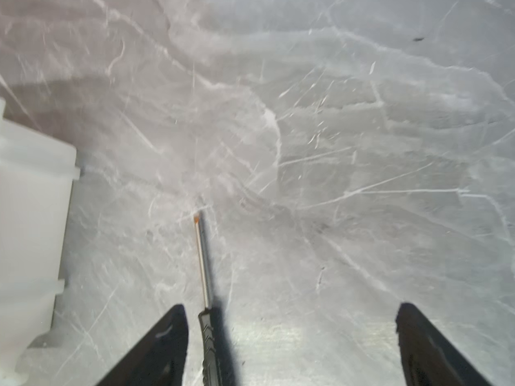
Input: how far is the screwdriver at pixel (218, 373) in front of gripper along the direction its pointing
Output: I'd say 51 mm.
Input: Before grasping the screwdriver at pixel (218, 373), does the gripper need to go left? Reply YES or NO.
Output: YES
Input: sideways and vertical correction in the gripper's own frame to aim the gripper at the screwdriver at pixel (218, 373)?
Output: Go 56 mm left and 124 mm down.
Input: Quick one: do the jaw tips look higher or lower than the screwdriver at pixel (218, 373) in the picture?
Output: In the picture, the jaw tips appear higher than the screwdriver at pixel (218, 373).
